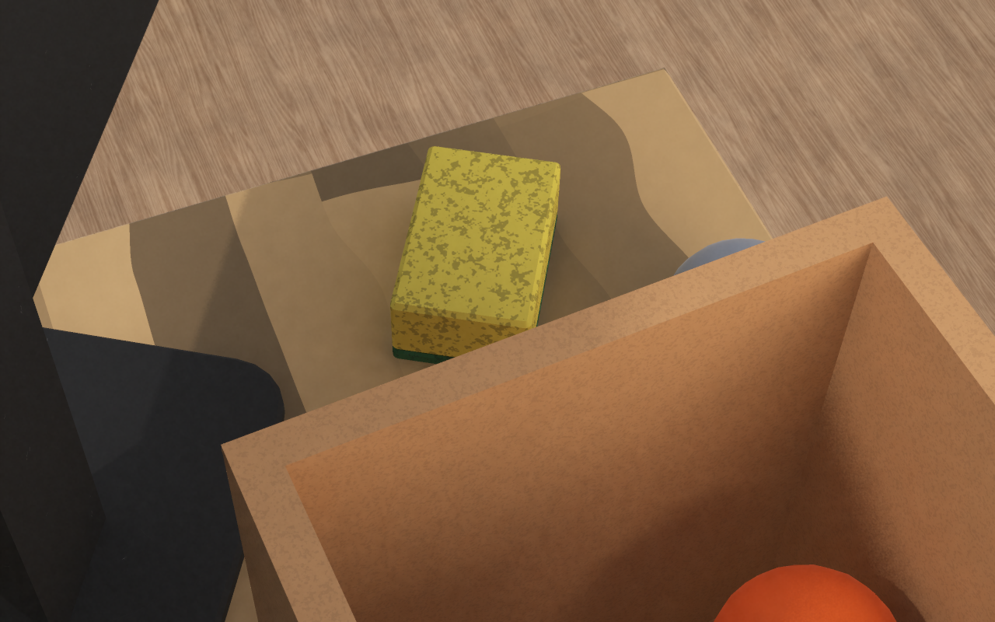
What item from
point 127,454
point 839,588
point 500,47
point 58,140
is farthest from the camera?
point 500,47

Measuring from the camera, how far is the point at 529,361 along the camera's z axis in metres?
0.461

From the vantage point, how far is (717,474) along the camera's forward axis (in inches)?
21.99

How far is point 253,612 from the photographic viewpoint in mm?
658

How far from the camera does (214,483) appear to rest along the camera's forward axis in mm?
680

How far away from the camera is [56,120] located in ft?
2.052

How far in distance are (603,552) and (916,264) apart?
14.8 centimetres

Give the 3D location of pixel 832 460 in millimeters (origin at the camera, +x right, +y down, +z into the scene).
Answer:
(108, 48, 562)

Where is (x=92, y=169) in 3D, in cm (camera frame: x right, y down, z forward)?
(-43.1, -15.0, 185.9)

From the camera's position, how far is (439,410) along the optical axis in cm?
45.3

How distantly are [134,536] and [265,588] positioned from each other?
0.704 ft

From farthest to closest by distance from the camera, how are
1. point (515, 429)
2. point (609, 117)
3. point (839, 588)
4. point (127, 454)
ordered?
point (609, 117)
point (127, 454)
point (839, 588)
point (515, 429)

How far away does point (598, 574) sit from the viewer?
578 millimetres

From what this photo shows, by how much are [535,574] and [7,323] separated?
18.2 cm

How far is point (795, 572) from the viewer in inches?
20.72

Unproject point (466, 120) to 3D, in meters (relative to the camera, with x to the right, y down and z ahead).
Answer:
(-0.034, -0.209, 1.910)

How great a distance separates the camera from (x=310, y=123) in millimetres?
1903

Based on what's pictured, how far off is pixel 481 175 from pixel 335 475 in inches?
11.92

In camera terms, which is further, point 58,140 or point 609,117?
point 609,117

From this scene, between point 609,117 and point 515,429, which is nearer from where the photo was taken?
point 515,429

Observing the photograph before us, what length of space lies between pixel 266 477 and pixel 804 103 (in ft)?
5.151

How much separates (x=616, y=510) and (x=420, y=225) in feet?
0.699
